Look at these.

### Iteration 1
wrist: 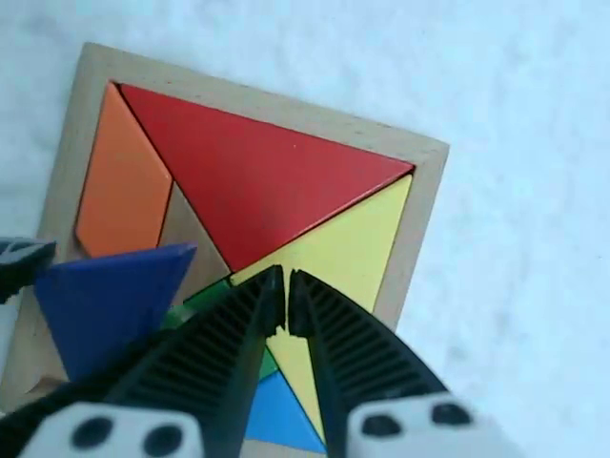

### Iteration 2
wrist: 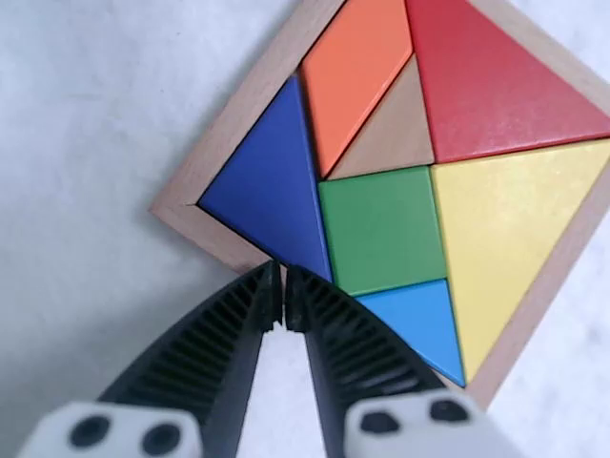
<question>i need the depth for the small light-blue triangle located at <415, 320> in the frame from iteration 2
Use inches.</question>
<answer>5.1</answer>
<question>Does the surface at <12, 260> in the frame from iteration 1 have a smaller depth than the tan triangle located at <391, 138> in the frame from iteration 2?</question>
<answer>Yep.</answer>
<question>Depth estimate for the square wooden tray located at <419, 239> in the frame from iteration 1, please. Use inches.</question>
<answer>5.6</answer>
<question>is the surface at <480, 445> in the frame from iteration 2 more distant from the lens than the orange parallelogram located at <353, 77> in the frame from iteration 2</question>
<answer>Nope.</answer>
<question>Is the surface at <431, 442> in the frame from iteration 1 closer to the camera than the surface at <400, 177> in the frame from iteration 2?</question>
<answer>Yep.</answer>
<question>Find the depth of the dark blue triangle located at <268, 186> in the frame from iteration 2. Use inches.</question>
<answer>5.0</answer>
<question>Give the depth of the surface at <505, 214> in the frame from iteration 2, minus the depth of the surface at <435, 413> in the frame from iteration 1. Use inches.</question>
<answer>2.3</answer>
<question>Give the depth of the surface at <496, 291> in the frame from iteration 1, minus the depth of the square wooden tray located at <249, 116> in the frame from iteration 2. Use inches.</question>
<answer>1.0</answer>
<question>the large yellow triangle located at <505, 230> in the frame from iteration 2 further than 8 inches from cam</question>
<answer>Nope.</answer>
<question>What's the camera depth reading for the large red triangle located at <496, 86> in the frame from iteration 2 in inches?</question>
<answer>5.3</answer>
